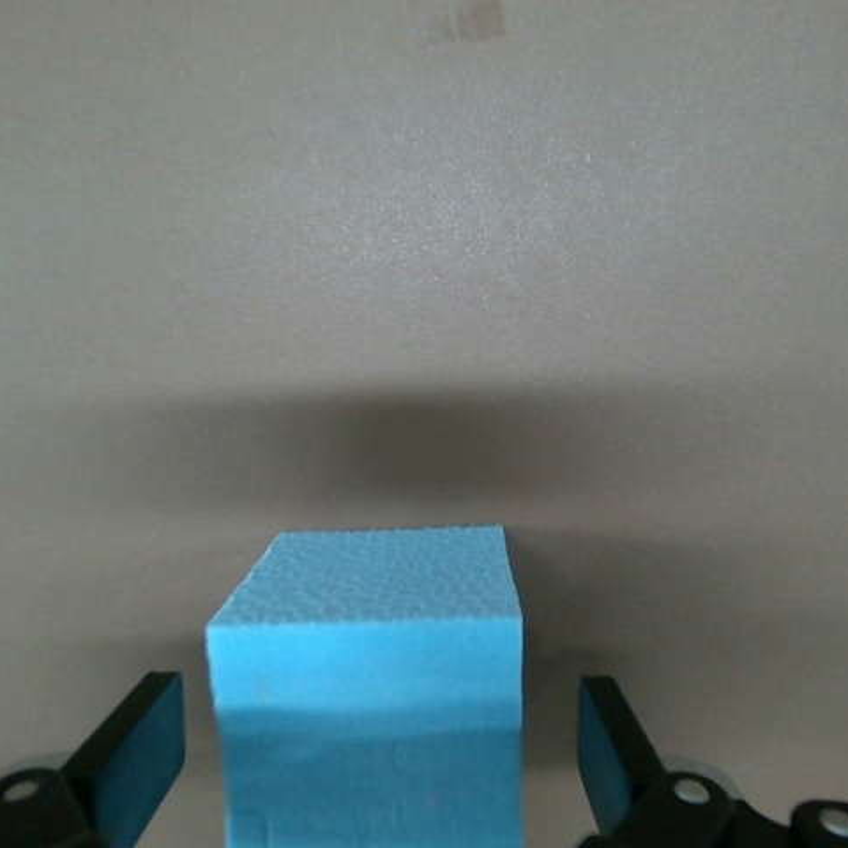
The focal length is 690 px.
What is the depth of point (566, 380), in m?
0.165
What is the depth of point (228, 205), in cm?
16.0
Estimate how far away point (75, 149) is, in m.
0.159
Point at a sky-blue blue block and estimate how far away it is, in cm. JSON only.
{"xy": [368, 649], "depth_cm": 12.0}
